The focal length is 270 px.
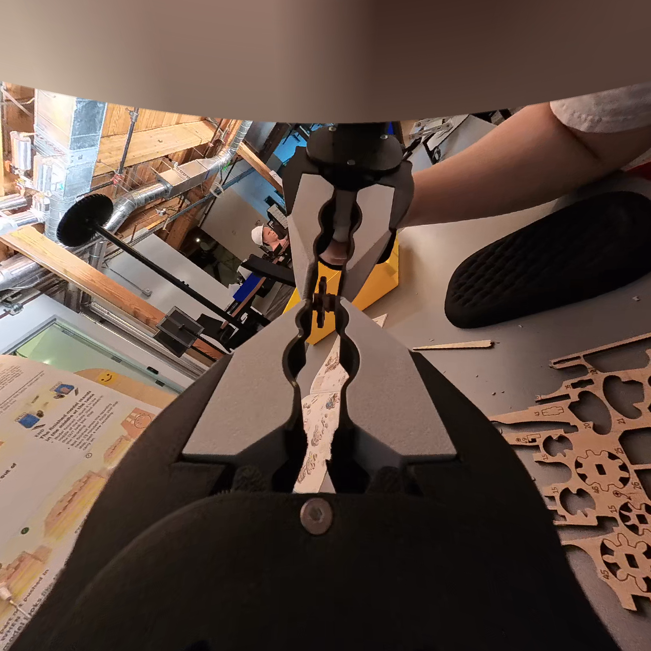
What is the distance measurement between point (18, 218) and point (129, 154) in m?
2.196

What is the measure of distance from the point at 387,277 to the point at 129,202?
4563 mm

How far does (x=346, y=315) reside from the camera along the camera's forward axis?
11.7 cm

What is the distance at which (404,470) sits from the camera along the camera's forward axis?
6.2 cm

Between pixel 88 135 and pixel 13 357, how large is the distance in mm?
2883

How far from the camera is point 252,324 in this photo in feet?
8.912

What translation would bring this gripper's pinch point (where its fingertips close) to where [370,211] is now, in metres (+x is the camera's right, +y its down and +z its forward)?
(0.030, -0.060, 0.027)

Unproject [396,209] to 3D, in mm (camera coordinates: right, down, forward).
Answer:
(48, -78, 182)

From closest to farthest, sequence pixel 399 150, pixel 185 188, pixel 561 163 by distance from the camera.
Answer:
pixel 399 150
pixel 561 163
pixel 185 188

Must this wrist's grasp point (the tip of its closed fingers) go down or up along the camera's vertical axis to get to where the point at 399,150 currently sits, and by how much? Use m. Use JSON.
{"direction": "up", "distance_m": 0.117}

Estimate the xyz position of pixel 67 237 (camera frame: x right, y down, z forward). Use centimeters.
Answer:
(-158.4, -53.9, 167.8)

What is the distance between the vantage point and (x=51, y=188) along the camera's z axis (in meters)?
2.300

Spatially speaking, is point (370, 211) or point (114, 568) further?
point (370, 211)

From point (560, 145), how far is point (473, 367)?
23.2 cm

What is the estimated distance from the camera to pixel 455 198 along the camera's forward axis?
0.301 metres

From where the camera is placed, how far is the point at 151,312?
284.5 centimetres

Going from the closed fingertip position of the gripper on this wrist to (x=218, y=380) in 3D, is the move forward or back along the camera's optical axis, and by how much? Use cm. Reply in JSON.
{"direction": "back", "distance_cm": 6.8}

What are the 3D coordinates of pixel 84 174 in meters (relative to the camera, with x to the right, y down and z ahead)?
(-2.226, -1.399, 2.523)

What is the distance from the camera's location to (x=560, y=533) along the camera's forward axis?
0.159 meters

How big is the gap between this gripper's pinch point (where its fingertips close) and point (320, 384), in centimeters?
36.8

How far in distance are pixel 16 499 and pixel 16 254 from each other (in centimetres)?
371.7

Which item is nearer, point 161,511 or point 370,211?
point 161,511

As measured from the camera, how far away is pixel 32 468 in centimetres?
34.7

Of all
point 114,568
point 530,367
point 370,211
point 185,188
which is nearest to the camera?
point 114,568

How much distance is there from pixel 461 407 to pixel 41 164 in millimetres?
3294

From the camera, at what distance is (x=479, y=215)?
318 mm

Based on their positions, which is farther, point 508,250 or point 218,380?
point 508,250
